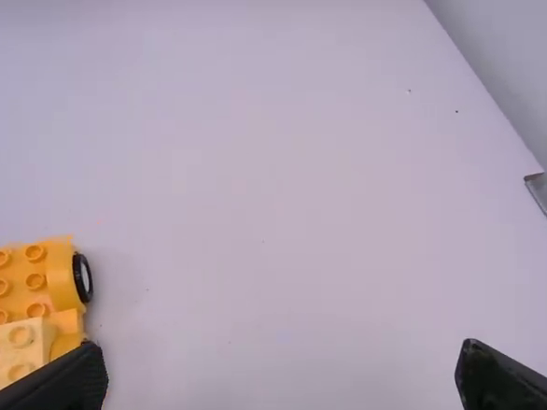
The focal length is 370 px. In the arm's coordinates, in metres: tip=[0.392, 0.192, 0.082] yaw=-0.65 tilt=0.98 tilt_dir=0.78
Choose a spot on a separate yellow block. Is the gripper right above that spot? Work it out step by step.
Separate yellow block: at (13, 349)
Going straight down, the gripper lands at: (238, 398)
Offset right in the image: about -0.099 m
Offset up in the image: about 0.014 m
Image right, in the arm's axes = (cos(yaw), sin(yaw)) = (cos(-0.65), sin(-0.65)) = (0.796, -0.605)
Image up, in the arm's axes = (-sin(yaw), cos(yaw)) = (0.605, 0.796)
Move = offset right * image right + offset up * image up = -0.099 * (0.796, -0.605) + 0.014 * (0.605, 0.796) = (-0.070, 0.071) m
Target = tip + move = (0.392, 0.192) + (-0.070, 0.071) = (0.322, 0.263) m
Distance to move = sqrt((-0.070)^2 + 0.071^2) = 0.100 m
Lined up (within 0.02 m)? 0.100 >= 0.02, so no
